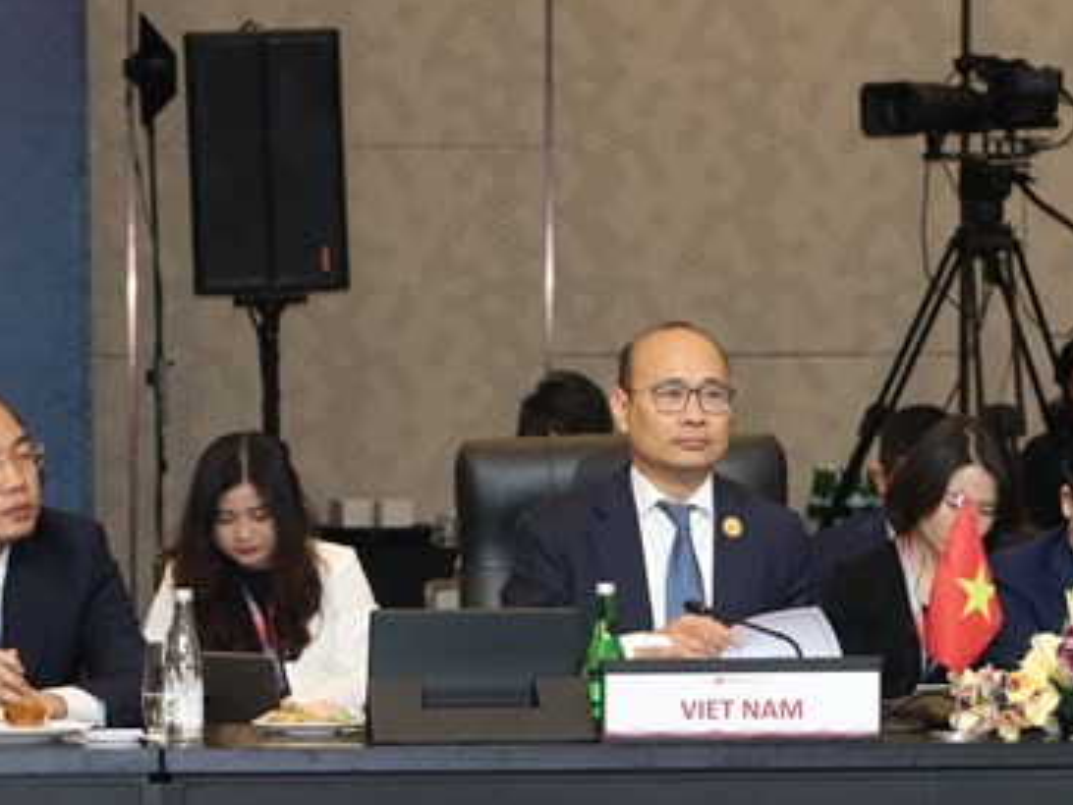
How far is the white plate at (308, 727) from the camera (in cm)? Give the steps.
Edge pixels: (254, 727), (365, 729)
Real span across the line of sight ≈ 13.8 cm
Span in the image = √((365 - 254)² + (729 - 727)²) = 111 px
Focal length ≈ 4830 px
Distance from the camera = focal length × real span / span in the image = 4830 × 13.8 / 111 = 600.5 cm
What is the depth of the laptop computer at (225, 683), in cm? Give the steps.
Edge pixels: (144, 685), (284, 690)
Real span across the line of sight ≈ 19.5 cm
Span in the image = √((284 - 144)² + (690 - 685)²) = 140 px
Distance from the camera = focal length × real span / span in the image = 4830 × 19.5 / 140 = 672.8 cm
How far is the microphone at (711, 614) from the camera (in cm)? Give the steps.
Edge pixels: (682, 601), (802, 651)
Real span across the line of sight ≈ 16.6 cm
Span in the image = √((802 - 682)² + (651 - 601)²) = 130 px
Distance from the camera = focal length × real span / span in the image = 4830 × 16.6 / 130 = 616.8 cm
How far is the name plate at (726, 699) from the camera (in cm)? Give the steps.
Edge pixels: (602, 700), (882, 697)
Real span across the line of sight ≈ 33.5 cm
Span in the image = √((882 - 602)² + (700 - 697)²) = 280 px
Distance from the camera = focal length × real span / span in the image = 4830 × 33.5 / 280 = 577.9 cm
